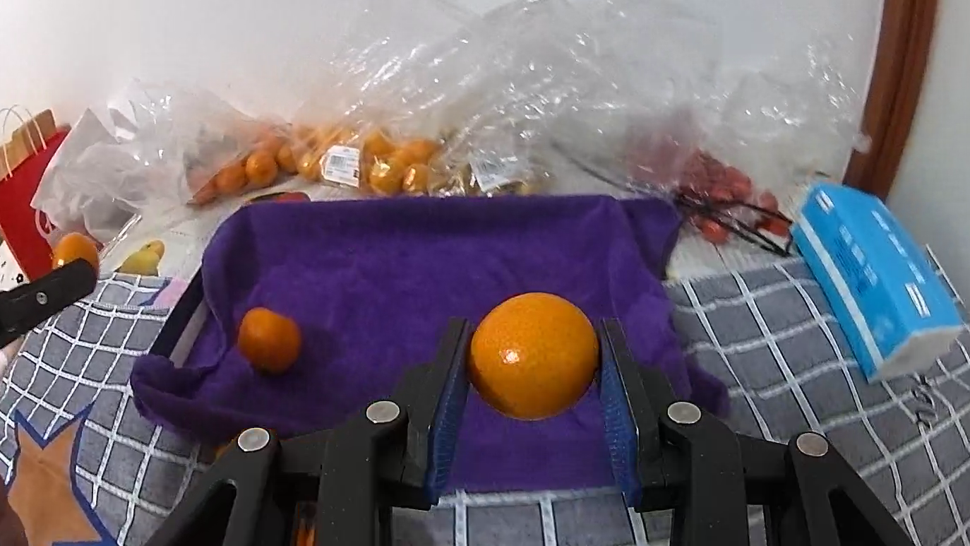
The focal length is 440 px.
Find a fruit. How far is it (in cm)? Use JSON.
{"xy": [534, 352], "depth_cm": 9.6}
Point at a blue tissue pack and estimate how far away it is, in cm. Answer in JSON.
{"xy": [896, 313], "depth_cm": 19.7}
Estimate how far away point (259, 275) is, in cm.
30.3
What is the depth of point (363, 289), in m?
0.299
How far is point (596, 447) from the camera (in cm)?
17.9
